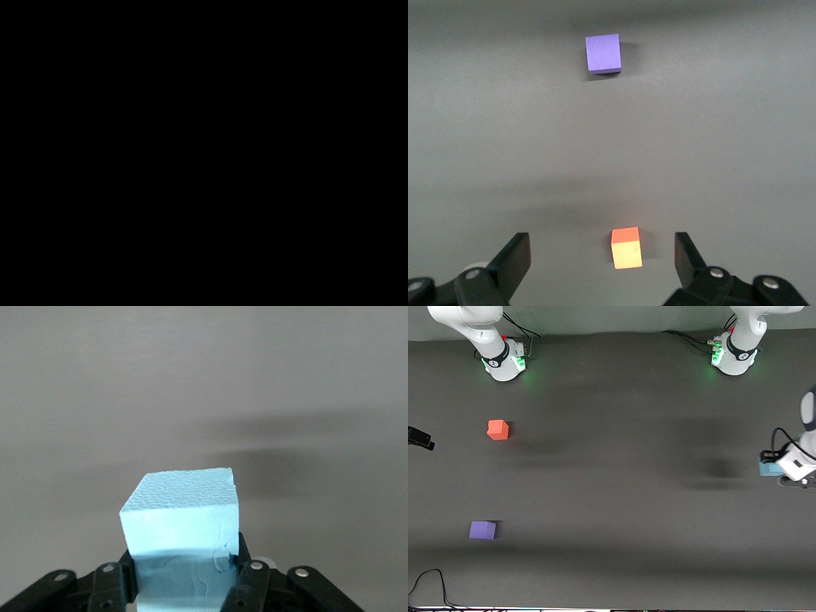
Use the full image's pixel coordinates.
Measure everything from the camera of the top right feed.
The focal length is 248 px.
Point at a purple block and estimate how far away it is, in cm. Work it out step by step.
Position in the image: (604, 52)
Opposite edges: (586, 55), (620, 53)
Apparent size = √((620 − 586)² + (55 − 53)²) = 34 px
Physical size ≈ 6.3 cm
Depth = focal length × physical size / apparent size = 248 × 6.3 / 34 = 46.0 cm
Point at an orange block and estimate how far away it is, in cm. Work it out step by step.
Position in the image: (626, 249)
Opposite edges: (611, 249), (640, 246)
Apparent size = √((640 − 611)² + (249 − 246)²) = 29 px
Physical size ≈ 6.2 cm
Depth = focal length × physical size / apparent size = 248 × 6.2 / 29 = 53.0 cm
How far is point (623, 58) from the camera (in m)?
0.503
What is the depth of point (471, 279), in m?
0.104
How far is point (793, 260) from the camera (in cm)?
57.8
